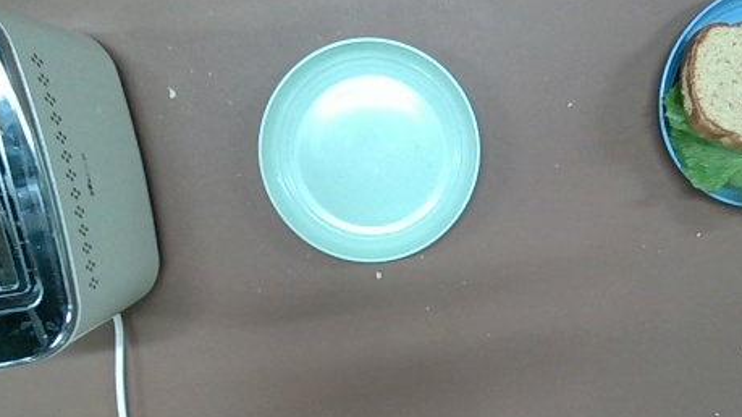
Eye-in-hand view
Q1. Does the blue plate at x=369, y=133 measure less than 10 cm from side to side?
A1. no

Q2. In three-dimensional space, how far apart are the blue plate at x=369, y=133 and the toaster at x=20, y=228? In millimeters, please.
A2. About 293 mm apart.

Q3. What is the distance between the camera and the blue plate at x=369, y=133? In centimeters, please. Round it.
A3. About 58 cm from the camera.

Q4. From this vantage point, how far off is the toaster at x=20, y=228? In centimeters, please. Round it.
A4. I'd say 41 cm.

